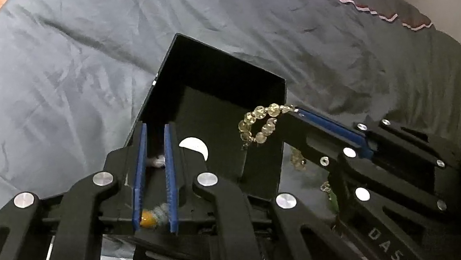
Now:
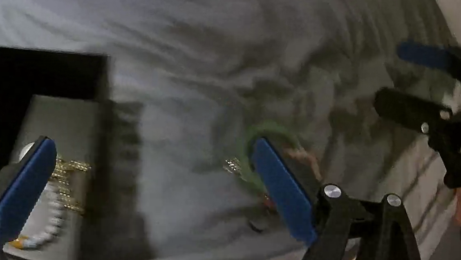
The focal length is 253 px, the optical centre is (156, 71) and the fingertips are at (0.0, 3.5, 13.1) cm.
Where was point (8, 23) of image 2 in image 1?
[163, 2]
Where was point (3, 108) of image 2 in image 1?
[164, 95]
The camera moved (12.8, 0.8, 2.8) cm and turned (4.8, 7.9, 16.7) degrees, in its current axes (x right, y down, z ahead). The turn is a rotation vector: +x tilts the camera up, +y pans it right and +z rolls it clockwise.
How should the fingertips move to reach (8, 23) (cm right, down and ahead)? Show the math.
In image 1: (163, 2)
Lens distortion: too large to triangulate
Estimated depth ≈ 27.5 cm
Right of the camera ≈ -18.7 cm
Down from the camera ≈ -5.9 cm
From the fingertips = (right, down, depth) - fingertips = (-18.7, -5.9, 27.5) - (0.0, 3.5, 13.1) = (-18.7, -9.4, 14.4) cm
Is that point where the fingertips would close? no
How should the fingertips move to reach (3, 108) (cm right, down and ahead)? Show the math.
In image 1: (164, 95)
Lens distortion: too large to triangulate
Estimated depth ≈ 20.9 cm
Right of the camera ≈ -14.7 cm
Down from the camera ≈ 3.5 cm
From the fingertips = (right, down, depth) - fingertips = (-14.7, 3.5, 20.9) - (0.0, 3.5, 13.1) = (-14.7, 0.0, 7.8) cm
Is that point where the fingertips would close? no
